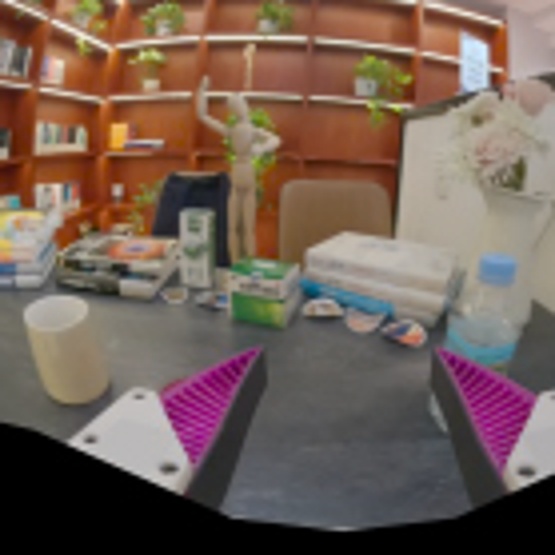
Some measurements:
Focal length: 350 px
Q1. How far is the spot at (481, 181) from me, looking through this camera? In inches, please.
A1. 15.0in

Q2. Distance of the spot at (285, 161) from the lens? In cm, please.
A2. 236.2cm

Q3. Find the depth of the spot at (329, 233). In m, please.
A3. 1.166m

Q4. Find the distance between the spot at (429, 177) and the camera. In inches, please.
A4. 41.8in

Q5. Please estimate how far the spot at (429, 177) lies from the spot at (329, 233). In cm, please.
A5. 39.4cm

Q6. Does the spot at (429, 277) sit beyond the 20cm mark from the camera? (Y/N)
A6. Y

